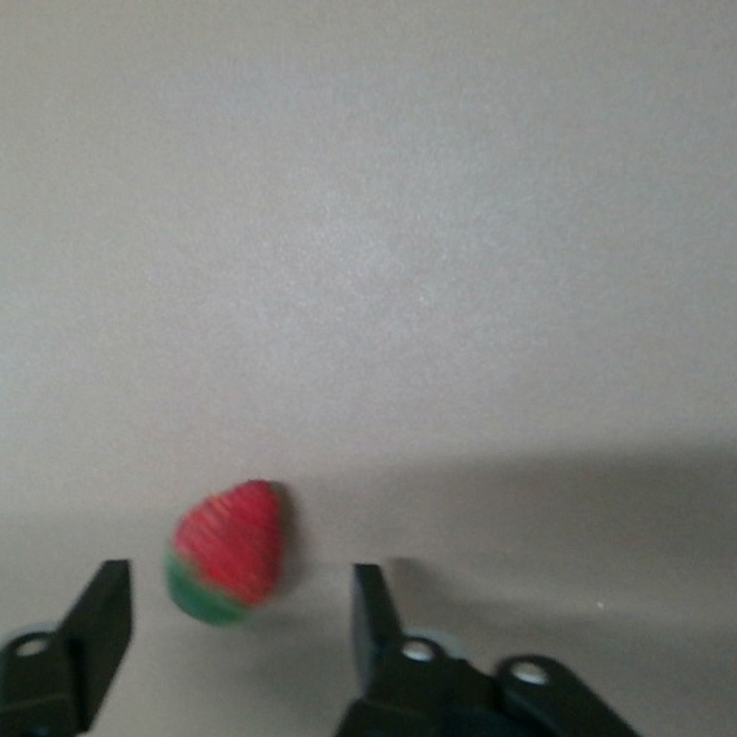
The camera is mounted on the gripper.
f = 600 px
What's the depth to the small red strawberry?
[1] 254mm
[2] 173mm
[2]

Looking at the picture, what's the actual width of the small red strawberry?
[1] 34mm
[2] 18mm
[1]

